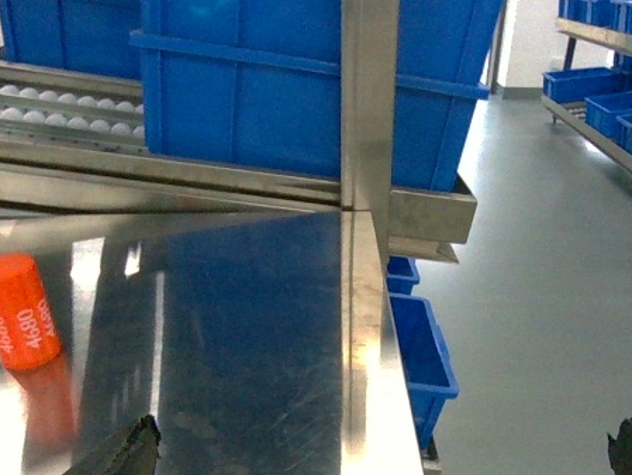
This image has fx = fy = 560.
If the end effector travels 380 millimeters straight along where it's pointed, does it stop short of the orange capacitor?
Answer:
no
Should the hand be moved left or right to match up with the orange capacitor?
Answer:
left
